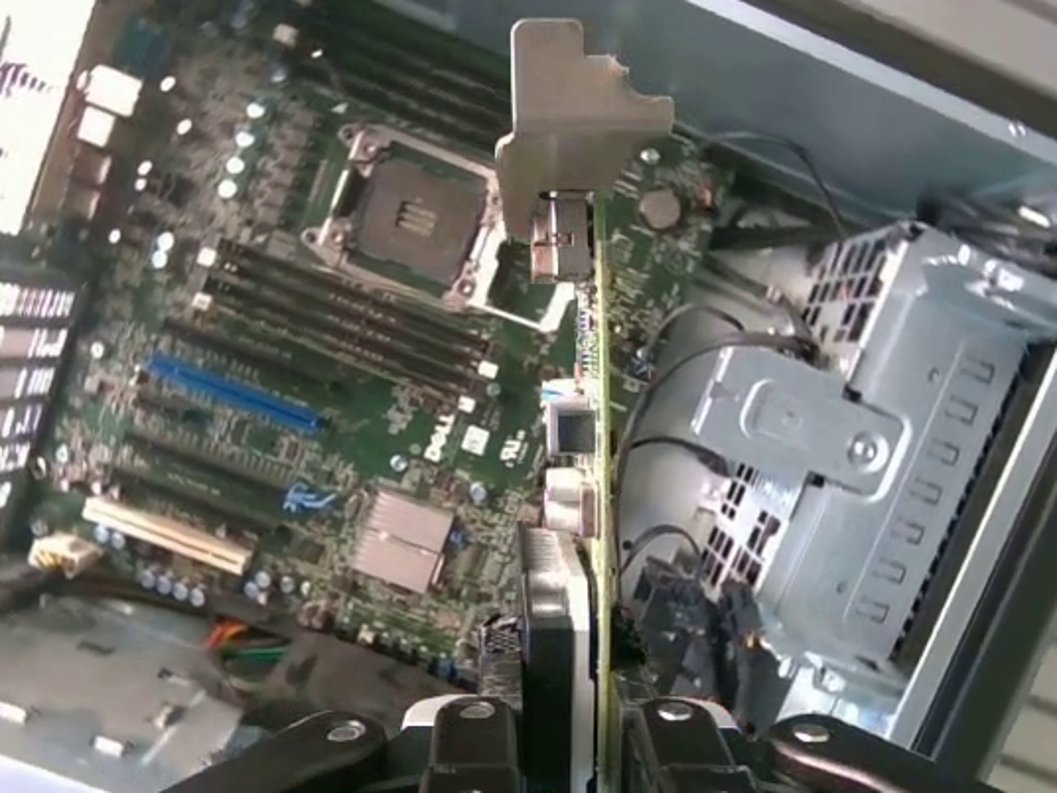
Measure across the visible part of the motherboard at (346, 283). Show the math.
True size ~ 30.9 cm
Edge pixels: (255, 608), (419, 29)
Apparent size = sqrt((419 - 255)**2 + (608 - 29)**2) = 602 px
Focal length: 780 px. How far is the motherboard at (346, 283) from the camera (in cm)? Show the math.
Depth = focal length * true size / apparent size = 780 * 30.9 / 602 = 40.0 cm
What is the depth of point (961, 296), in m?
0.304
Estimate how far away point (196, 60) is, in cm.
38.5
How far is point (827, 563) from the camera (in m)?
0.337
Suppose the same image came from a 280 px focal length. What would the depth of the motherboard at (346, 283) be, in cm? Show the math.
Depth = focal length * true size / apparent size = 280 * 30.9 / 602 = 14.4 cm
